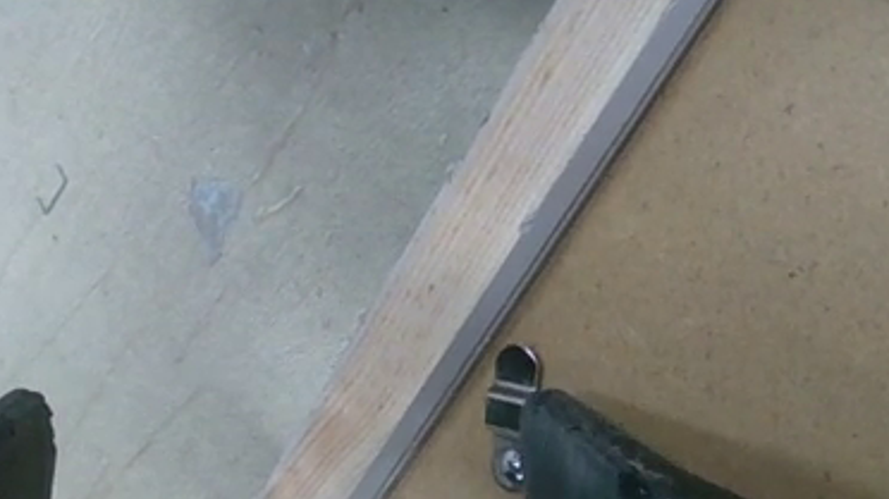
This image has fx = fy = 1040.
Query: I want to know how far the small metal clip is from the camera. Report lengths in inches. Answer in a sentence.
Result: In this image, the depth of the small metal clip is roughly 6.1 inches.
